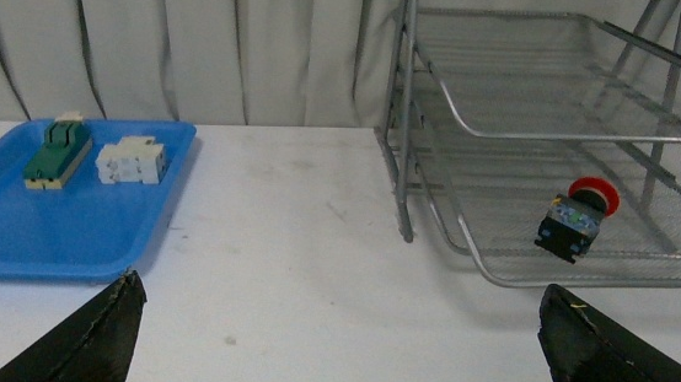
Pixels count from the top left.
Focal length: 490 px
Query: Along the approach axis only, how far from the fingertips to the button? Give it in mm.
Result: ~230 mm
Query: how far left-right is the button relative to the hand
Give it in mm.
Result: 210 mm to the right
